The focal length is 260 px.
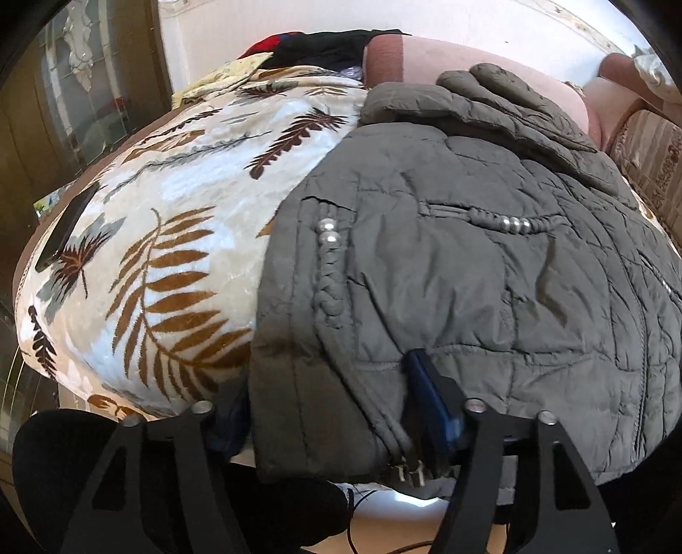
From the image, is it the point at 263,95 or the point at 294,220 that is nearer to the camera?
the point at 294,220

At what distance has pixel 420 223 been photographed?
0.456 ft

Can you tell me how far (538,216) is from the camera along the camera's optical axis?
15.0 centimetres

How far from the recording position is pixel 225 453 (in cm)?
6.2

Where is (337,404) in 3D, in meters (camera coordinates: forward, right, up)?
(0.087, -0.001, -0.042)

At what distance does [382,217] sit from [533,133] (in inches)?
10.74

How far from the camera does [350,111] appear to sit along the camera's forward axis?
0.375 metres

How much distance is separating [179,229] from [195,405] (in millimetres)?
153

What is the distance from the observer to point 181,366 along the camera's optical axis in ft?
0.415

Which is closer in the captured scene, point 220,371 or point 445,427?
point 445,427

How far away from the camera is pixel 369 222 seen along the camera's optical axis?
0.447ft

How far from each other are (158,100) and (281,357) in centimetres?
127.2

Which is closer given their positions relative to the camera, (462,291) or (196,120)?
(462,291)

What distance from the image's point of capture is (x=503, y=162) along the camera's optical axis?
0.205 meters

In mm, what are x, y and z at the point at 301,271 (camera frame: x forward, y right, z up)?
(118, -17, 6)

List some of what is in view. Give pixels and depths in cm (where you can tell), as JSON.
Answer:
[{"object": "pink headboard", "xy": [426, 56]}, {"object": "jacket", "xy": [469, 276], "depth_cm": 11.8}, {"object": "leaf-patterned blanket", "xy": [171, 238], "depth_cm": 16.8}]

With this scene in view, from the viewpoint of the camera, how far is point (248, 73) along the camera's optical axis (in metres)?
0.552
